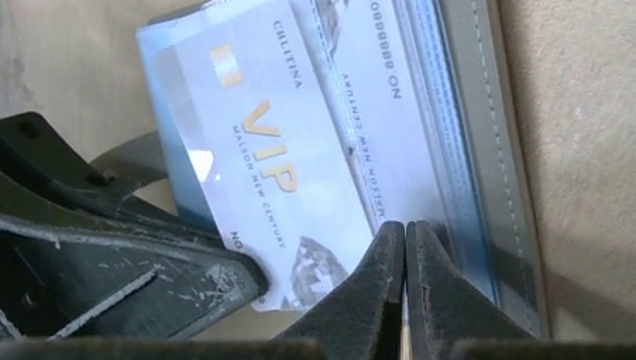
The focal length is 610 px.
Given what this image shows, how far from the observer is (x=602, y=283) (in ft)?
0.404

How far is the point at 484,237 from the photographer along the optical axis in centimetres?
13.6

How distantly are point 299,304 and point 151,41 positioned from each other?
92 mm

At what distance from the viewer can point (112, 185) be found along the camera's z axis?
0.760 feet

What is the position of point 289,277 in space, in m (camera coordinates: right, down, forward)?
(-0.008, 0.028, 0.183)

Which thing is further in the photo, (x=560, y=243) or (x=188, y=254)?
(x=188, y=254)

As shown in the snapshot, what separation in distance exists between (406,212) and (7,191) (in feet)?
0.443

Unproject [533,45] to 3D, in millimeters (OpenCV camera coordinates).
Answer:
(45, -28, 121)

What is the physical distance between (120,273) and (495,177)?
0.408 ft

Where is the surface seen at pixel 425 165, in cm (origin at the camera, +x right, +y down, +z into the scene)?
(2.5, -0.3, 14.0)

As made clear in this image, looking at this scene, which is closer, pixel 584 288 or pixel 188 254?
pixel 584 288

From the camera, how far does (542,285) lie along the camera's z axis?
0.134 metres

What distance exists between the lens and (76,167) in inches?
9.24

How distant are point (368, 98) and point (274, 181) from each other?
0.044 m

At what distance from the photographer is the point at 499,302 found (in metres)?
0.139

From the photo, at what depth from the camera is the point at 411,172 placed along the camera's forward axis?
0.143 metres

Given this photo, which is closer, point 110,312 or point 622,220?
point 622,220

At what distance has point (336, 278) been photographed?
0.173 meters

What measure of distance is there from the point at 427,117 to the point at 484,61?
0.060 ft

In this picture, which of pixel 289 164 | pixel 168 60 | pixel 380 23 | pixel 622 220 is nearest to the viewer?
pixel 622 220

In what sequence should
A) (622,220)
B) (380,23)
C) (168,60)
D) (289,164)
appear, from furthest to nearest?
(168,60), (289,164), (380,23), (622,220)

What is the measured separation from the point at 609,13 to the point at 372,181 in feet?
0.224

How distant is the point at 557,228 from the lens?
0.422ft
